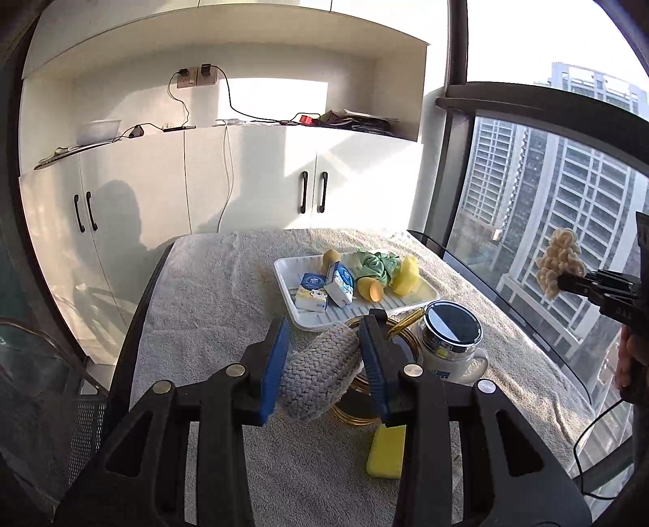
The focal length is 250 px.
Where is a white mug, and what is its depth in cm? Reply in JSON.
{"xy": [449, 370], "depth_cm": 21.6}
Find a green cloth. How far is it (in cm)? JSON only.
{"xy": [379, 266], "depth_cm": 46.6}
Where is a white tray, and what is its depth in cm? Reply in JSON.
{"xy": [289, 269], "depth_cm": 49.4}
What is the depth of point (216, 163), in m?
0.62
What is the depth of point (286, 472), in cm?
18.2
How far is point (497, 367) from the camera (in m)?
0.31
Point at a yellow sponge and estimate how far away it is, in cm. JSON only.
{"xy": [386, 454], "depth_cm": 18.7}
